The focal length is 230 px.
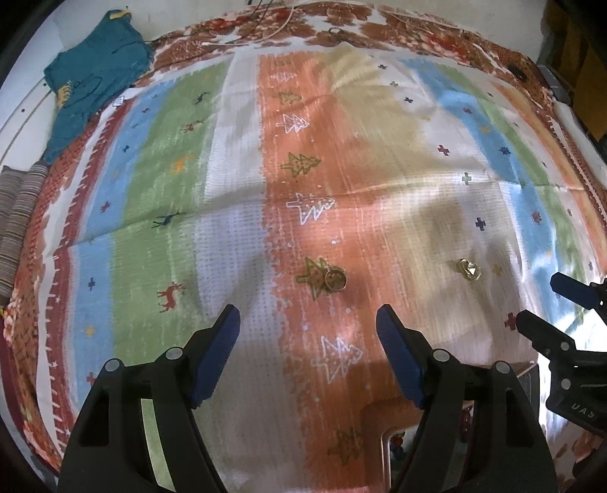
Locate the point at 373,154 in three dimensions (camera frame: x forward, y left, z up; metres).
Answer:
(0.239, -0.074, 0.107)

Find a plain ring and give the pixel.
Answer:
(334,280)

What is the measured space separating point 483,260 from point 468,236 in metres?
0.03

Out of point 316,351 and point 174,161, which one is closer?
point 316,351

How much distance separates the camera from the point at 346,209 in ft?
0.68

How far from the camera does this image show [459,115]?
286mm

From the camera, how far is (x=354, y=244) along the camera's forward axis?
20.5cm

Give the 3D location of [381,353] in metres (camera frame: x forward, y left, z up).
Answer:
(0.171, -0.060, -0.085)

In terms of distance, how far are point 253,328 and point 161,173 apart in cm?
21.7

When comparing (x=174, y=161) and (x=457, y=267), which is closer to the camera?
(x=457, y=267)

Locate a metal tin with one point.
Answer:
(383, 447)

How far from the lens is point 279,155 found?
9.63 inches

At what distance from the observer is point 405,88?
303 millimetres

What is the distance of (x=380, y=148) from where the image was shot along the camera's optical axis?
245 mm

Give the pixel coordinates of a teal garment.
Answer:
[95, 64]

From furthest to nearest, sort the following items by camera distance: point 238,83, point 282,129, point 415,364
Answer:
point 238,83 → point 282,129 → point 415,364

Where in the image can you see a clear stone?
[469,269]

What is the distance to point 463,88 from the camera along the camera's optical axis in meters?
0.33

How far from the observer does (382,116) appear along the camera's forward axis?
269mm

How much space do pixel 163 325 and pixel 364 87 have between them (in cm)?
41.6

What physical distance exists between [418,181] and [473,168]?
0.334 ft

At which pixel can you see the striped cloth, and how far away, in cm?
(235,212), 20.0 cm

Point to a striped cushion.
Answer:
(19, 212)
